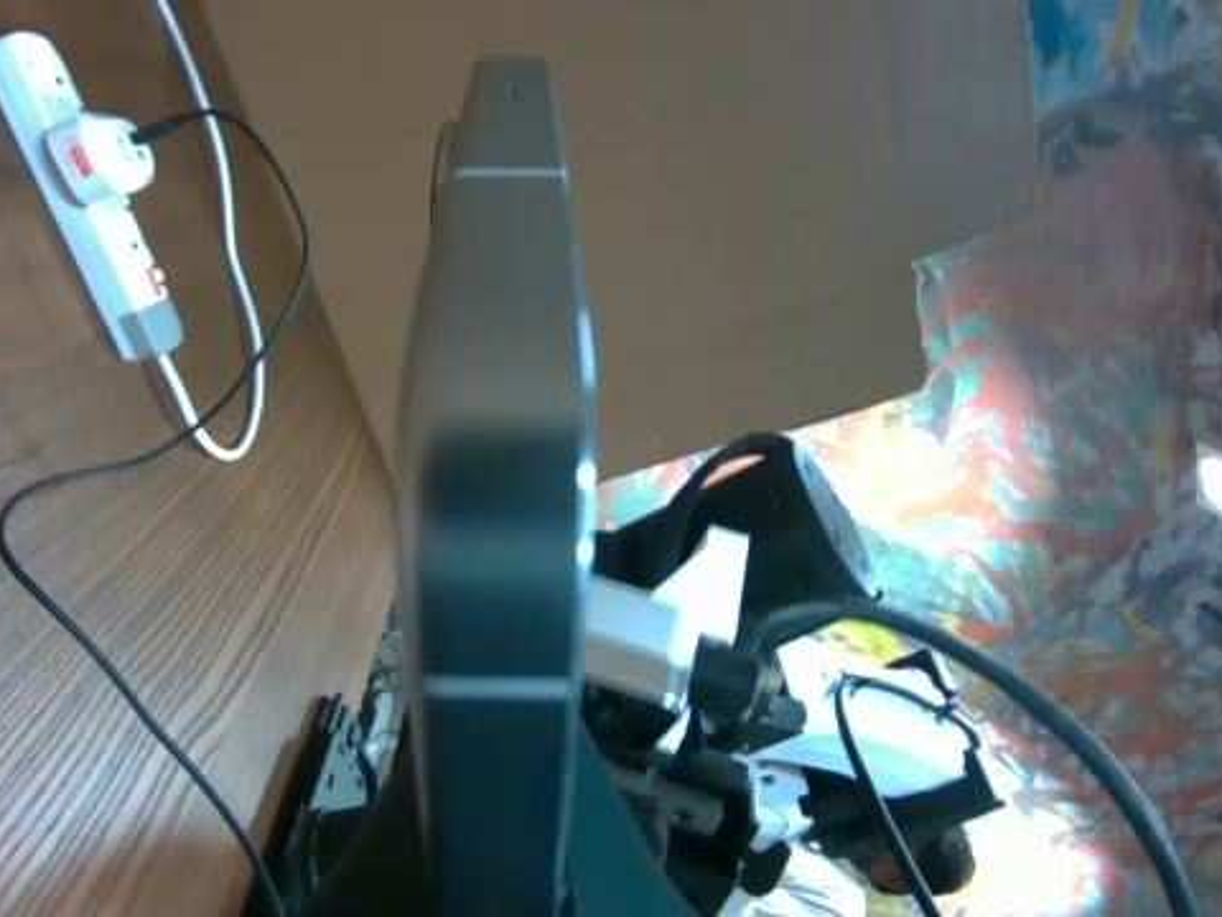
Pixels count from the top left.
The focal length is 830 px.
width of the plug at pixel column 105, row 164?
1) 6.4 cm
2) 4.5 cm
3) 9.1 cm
2
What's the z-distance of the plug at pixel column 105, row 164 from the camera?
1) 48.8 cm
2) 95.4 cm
1
